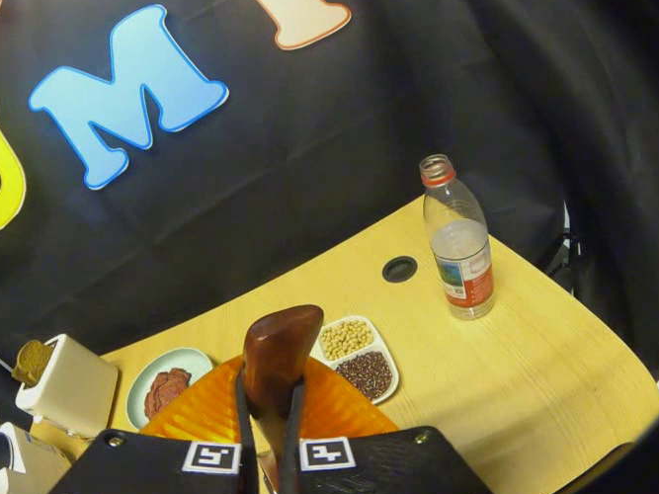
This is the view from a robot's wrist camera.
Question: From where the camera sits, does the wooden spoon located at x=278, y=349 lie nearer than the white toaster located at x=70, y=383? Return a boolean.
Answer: True

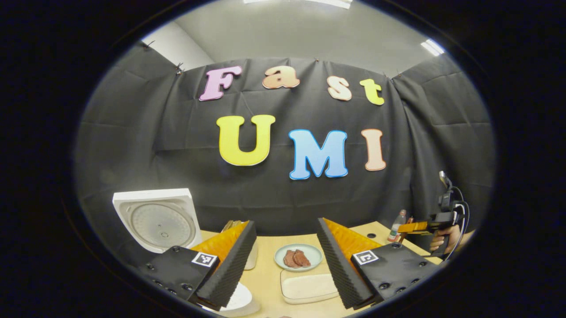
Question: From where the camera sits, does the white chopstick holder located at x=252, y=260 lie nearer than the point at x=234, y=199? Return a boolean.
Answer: True

